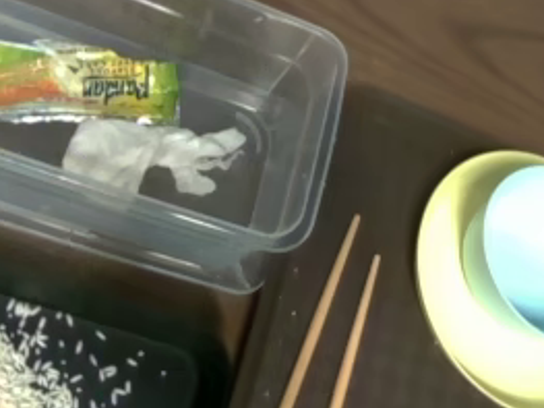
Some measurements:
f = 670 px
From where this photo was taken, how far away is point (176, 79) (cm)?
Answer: 42.0 cm
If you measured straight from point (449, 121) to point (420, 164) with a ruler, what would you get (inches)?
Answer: 1.9 in
